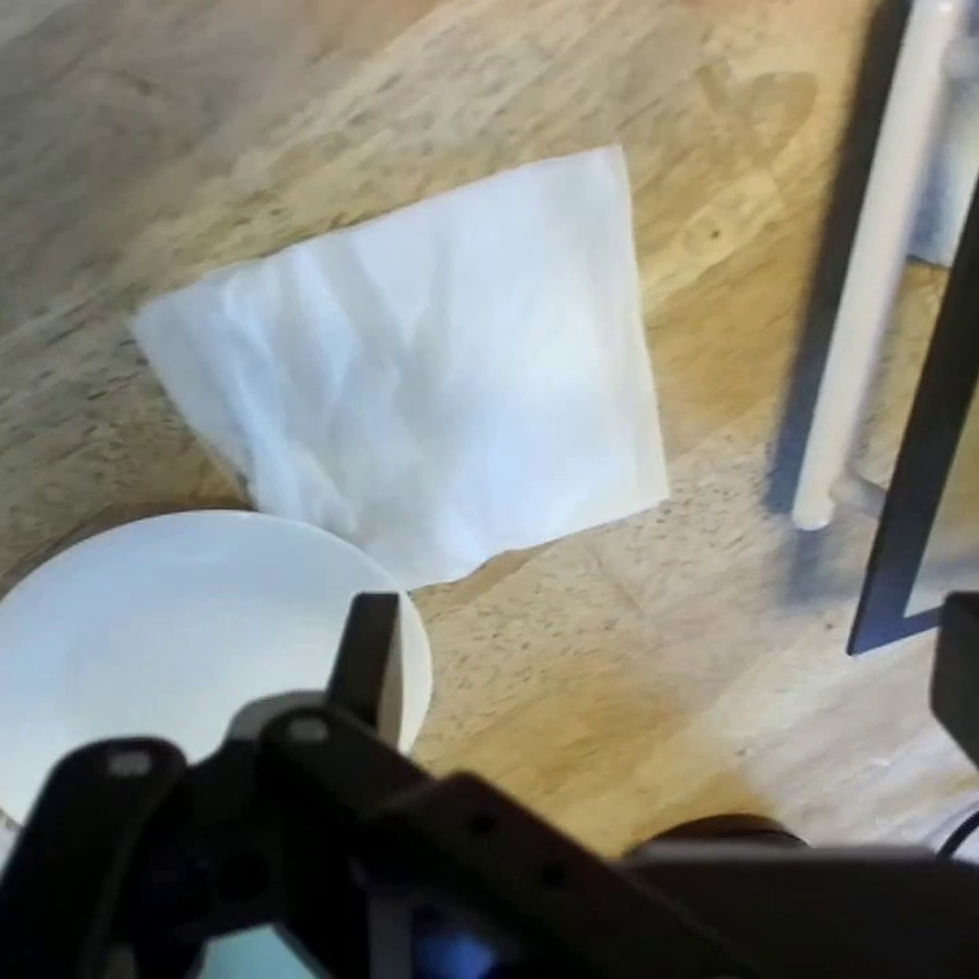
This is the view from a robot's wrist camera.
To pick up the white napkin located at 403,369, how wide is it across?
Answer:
15.5 cm.
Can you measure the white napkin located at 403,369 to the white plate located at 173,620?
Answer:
12.5 cm.
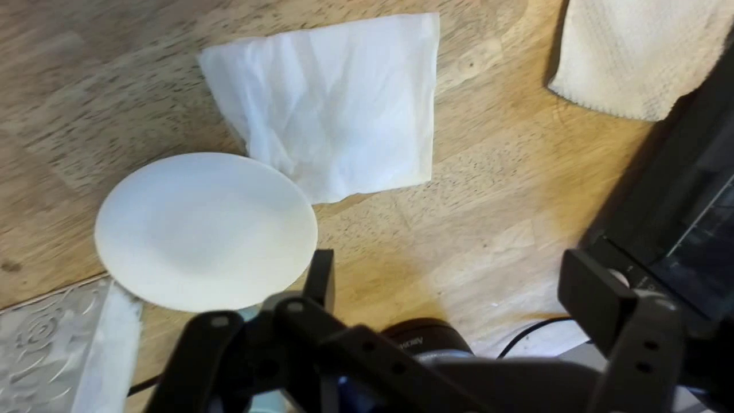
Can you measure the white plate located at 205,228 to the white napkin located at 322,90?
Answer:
15.3 cm.
